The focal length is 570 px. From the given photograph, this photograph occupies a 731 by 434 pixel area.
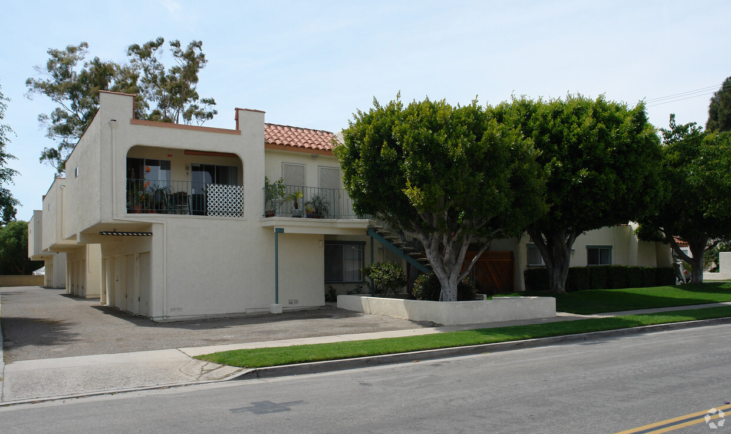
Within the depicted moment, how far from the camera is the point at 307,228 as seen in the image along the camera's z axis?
19.4m

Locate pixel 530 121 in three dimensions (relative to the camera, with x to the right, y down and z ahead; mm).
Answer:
(5675, -3300, 19672)

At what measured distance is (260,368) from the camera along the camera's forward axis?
9727 mm

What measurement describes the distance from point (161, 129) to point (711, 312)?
17739mm

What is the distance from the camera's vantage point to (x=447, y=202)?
51.1 ft

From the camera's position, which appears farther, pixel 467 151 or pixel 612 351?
pixel 467 151

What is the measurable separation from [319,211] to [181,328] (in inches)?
263

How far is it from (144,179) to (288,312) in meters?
6.54

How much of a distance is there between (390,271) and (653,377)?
433 inches

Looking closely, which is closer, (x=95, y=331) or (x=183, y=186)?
(x=95, y=331)

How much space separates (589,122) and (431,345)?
10821 mm

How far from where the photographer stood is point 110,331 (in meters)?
15.2

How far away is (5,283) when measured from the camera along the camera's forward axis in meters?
57.2

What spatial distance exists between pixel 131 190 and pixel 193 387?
1104 cm

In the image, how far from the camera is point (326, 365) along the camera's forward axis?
33.7ft

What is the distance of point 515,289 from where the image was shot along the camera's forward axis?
25953mm

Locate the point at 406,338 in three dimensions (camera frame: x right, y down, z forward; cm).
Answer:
(93, 276, 1301)

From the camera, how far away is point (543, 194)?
1853 centimetres

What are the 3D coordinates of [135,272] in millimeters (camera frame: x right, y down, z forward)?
(-8129, 1972, 20219)

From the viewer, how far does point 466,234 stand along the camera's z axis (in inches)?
640

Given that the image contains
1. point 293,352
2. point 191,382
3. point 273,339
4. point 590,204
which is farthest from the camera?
point 590,204

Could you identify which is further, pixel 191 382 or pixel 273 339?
pixel 273 339

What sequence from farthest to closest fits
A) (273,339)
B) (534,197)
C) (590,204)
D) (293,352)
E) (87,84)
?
(87,84), (590,204), (534,197), (273,339), (293,352)
